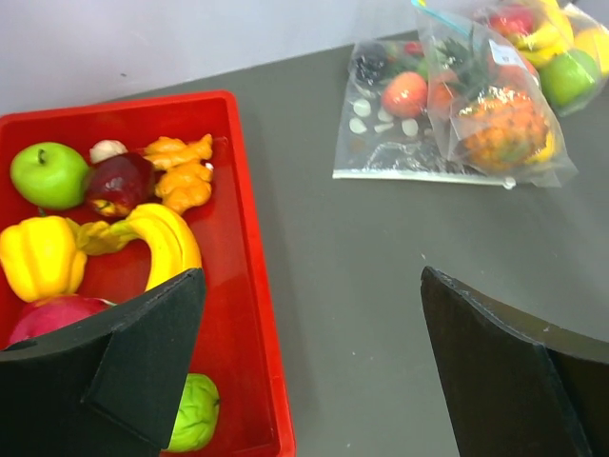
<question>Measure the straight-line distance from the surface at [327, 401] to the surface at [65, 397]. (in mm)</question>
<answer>approximately 375 mm</answer>
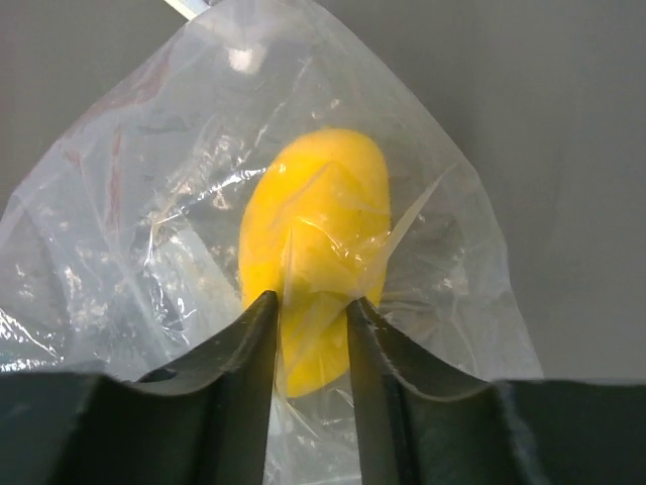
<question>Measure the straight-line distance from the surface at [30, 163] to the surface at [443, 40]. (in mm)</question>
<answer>approximately 305 mm</answer>
